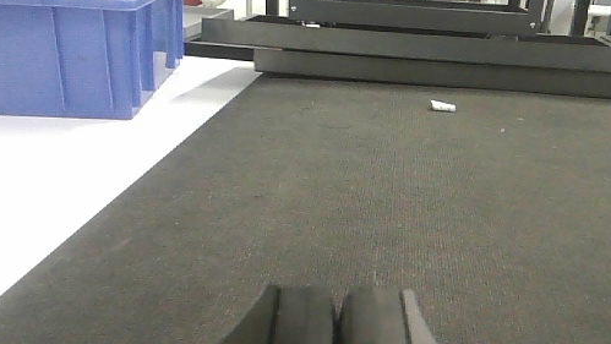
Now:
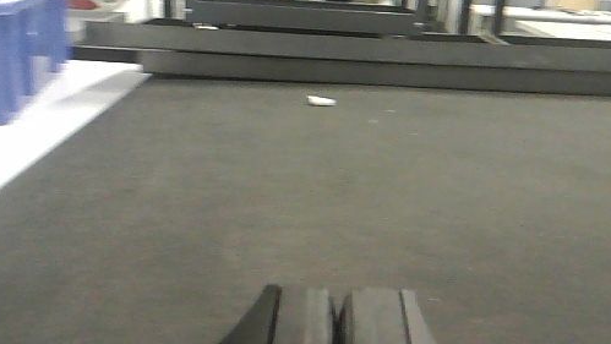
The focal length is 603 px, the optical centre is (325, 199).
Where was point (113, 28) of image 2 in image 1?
[224, 25]
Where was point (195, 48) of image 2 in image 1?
[305, 47]
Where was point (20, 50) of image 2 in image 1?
[142, 46]
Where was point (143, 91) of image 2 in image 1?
[259, 90]
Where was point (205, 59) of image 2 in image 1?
[319, 59]
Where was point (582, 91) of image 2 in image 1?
out of view
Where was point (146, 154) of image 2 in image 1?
[270, 158]
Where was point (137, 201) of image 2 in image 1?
[268, 208]
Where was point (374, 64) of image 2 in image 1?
[496, 67]
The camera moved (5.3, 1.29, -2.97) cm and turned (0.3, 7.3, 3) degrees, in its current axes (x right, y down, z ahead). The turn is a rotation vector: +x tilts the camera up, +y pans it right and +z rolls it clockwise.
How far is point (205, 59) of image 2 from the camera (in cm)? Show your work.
Match in image 1: (319, 59)
Lens distortion: small
With the camera's turn undone = (319, 59) rotated by (-0.3, -7.3, -3) degrees = (234, 63)
Shift in x = 234 - 205 = 29 px
Pixels from centre = 234 - 325 = -91 px
Depth = (focal length · move right - pixels from centre · move ahead) / shift = (603 · 5.3 - (-91) · (-2.97)) / 29 = (3195.9 - 270.27) / 29 = 2925.63 / 29 = 100.9 cm
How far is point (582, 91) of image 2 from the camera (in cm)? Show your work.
Match in image 1: out of view, so can't triangulate
Depth by eye ≈ 104.4 cm
